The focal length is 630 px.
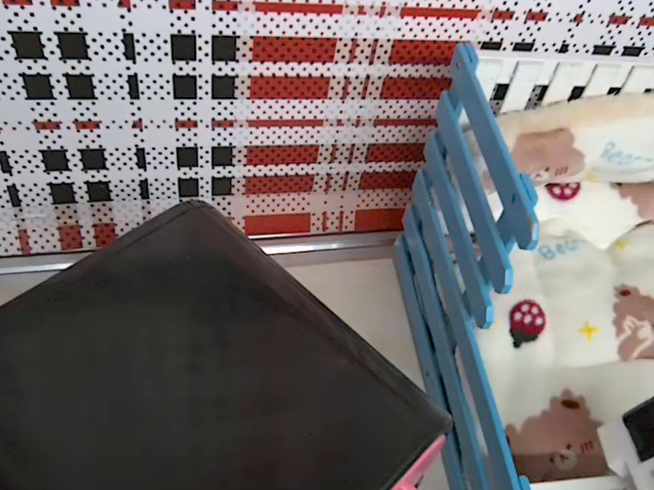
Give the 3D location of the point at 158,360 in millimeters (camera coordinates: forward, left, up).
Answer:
(299, 80, -53)

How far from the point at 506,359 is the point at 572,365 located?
4.9cm

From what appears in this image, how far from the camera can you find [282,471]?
10.71 inches

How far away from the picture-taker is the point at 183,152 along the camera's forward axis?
1.895ft

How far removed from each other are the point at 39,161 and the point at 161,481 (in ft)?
1.221

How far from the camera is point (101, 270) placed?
12.94 inches

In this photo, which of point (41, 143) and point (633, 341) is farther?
point (41, 143)

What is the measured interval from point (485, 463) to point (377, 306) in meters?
0.190

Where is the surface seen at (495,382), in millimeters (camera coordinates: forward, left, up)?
(451, -122, -95)

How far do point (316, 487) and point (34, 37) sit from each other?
37.4cm

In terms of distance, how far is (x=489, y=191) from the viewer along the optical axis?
1.553 ft

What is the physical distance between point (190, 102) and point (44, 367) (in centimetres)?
30.3

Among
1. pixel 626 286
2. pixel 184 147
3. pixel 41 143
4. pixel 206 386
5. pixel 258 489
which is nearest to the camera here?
pixel 258 489

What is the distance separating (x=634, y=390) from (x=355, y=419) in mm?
262

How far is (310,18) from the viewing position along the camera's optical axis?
20.17 inches

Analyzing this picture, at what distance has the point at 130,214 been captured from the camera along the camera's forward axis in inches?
24.08

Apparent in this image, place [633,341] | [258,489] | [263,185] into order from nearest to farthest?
[258,489] → [633,341] → [263,185]

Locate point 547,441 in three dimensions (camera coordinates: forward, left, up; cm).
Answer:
(43.8, -15.6, -13.2)

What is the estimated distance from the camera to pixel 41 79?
1.642ft

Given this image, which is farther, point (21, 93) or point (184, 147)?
point (184, 147)

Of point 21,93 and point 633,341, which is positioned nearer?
point 633,341

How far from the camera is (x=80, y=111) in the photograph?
1.732 feet

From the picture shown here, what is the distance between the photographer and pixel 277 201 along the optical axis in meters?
0.641
